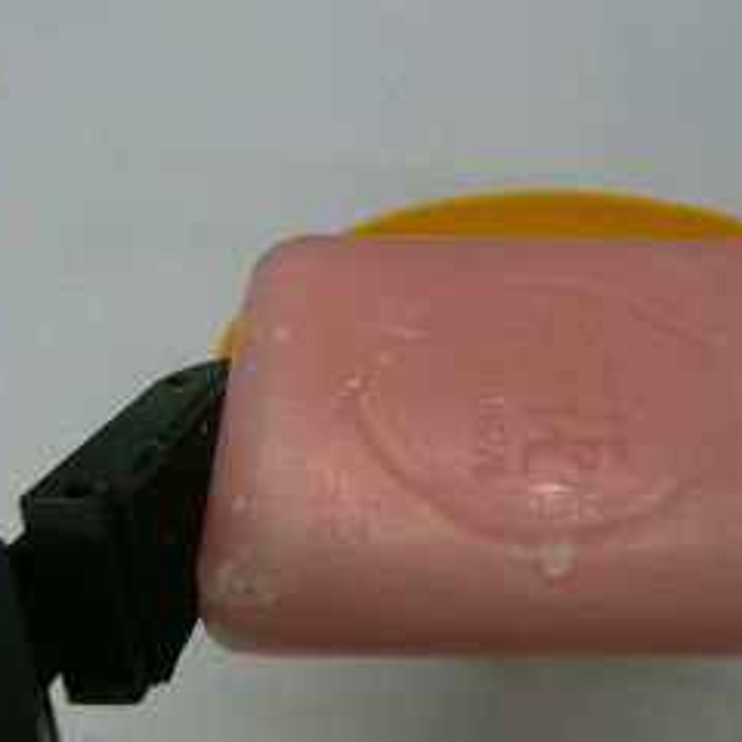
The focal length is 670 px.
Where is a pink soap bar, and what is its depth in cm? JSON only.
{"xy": [542, 465], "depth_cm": 7.4}
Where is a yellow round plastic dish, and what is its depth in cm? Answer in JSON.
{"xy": [514, 211], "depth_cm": 13.3}
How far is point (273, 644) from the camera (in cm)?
7.1
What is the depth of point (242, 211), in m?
0.207
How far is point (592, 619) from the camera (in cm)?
6.9
